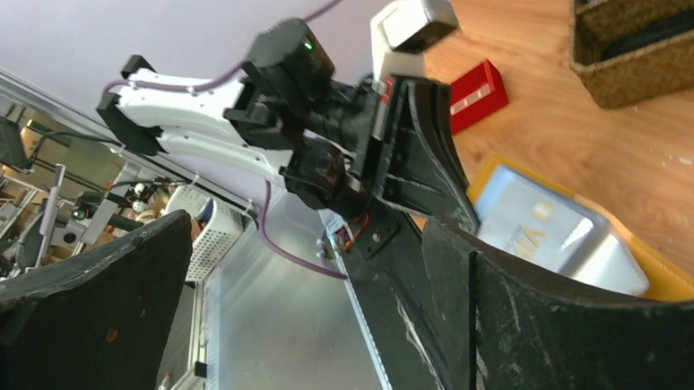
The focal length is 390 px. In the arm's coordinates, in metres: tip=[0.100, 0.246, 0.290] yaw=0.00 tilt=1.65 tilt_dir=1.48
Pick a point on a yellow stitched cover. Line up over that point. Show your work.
Yellow stitched cover: pixel (675, 287)
Spot straight below the gripper: (605, 384)
Offset right in the picture ≈ 0.078 m
Offset up in the picture ≈ 0.004 m
Picture right, in the arm's axes = (cos(yaw), sin(yaw)) = (cos(0.00), sin(0.00)) = (1.000, 0.000)
Picture up, in the arm's axes = (-sin(yaw), cos(yaw)) = (0.000, 1.000)
Move = offset right × picture right + offset up × picture up = 0.078 × (1.000, 0.000) + 0.004 × (0.000, 1.000) = (0.078, 0.004) m
Goal = tip + move = (0.100, 0.246) + (0.078, 0.004) = (0.178, 0.250) m
Distance to move = √(0.078² + 0.004²) = 0.078 m
Lined up already (within 0.02 m)? 0.078 ≥ 0.02, so no
